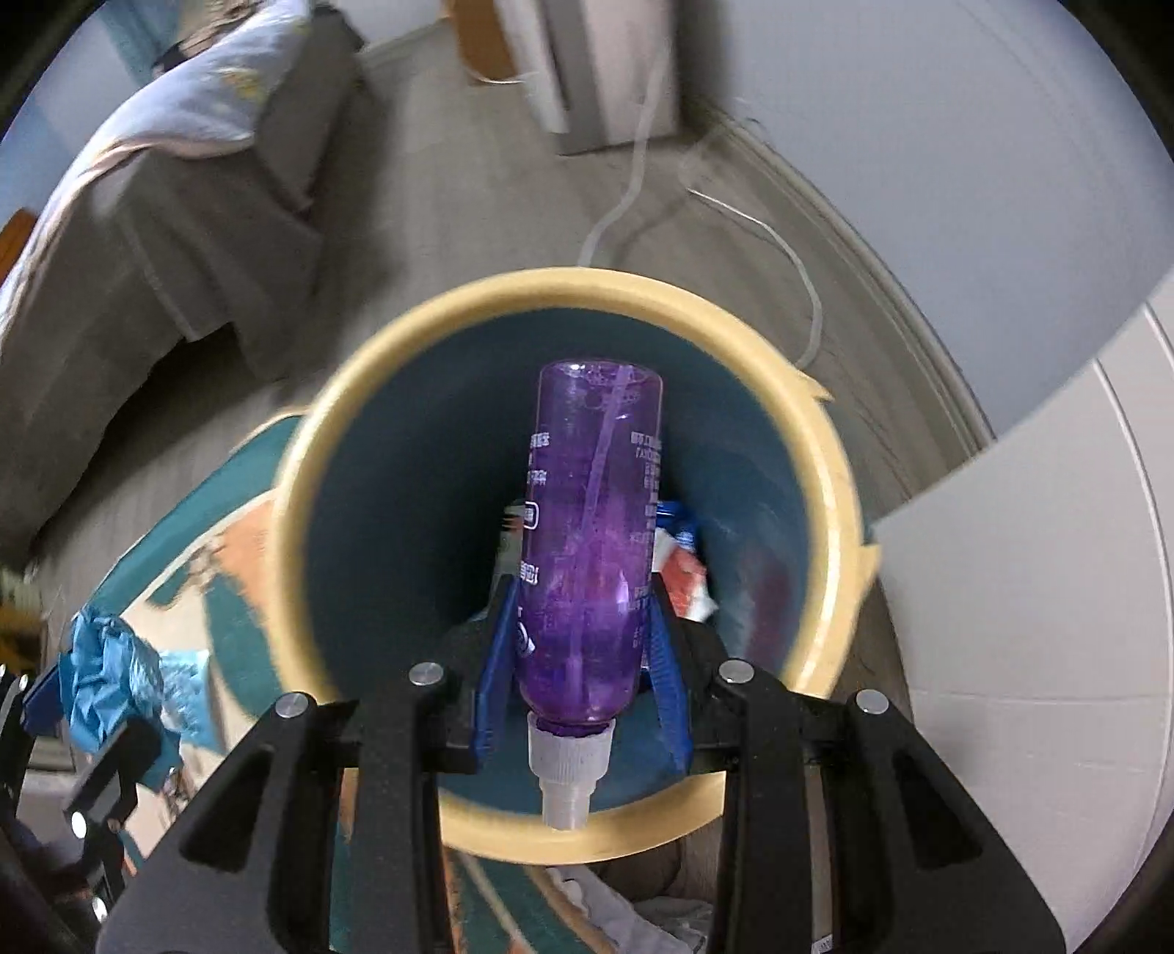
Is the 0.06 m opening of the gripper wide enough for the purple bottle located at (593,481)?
Yes.

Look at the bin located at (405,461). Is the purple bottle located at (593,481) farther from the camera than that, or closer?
Closer.

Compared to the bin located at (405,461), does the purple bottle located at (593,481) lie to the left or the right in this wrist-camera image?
Right.

